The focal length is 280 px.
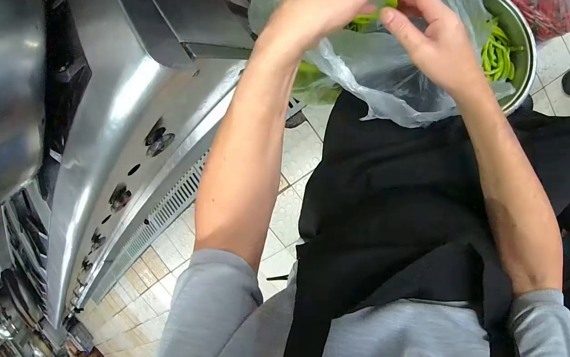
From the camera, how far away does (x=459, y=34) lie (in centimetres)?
20.9

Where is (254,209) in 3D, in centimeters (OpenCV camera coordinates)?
(-3.0, 3.0, 27.5)

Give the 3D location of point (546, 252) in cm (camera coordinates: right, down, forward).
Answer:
(26.2, 7.9, 18.5)

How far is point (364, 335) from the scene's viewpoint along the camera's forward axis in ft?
0.59

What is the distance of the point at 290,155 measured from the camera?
42.14 inches

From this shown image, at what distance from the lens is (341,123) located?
0.42 m

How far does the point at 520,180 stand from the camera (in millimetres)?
202

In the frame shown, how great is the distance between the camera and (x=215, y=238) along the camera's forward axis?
0.27 m

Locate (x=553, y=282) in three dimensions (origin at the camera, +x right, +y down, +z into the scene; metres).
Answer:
(0.278, 0.117, 0.178)

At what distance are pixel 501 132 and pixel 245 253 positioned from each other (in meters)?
0.29

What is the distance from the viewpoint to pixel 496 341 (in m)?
0.18

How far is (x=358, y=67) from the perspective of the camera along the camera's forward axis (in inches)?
13.91

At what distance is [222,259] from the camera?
0.831ft
